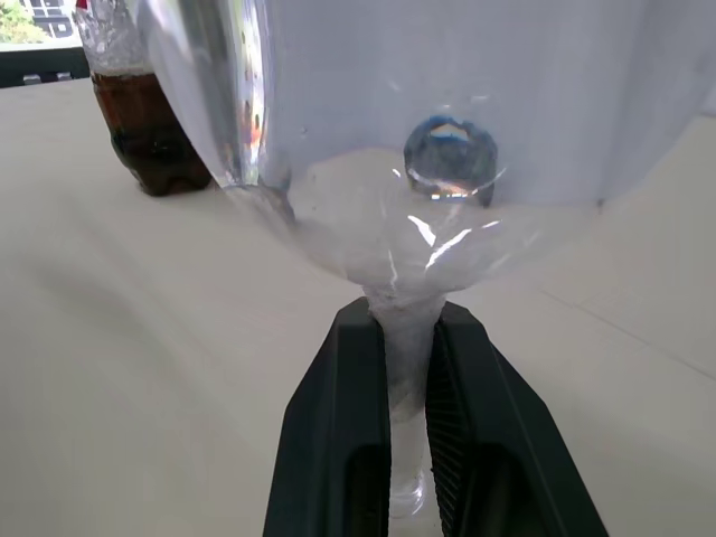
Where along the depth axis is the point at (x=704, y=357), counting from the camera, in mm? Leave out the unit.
182
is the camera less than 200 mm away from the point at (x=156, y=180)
no
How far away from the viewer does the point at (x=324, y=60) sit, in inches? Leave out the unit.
2.8
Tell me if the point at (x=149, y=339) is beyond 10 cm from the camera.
yes
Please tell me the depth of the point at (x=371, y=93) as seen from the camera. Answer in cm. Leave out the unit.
7.2
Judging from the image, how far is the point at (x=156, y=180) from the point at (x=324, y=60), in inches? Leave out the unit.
10.5
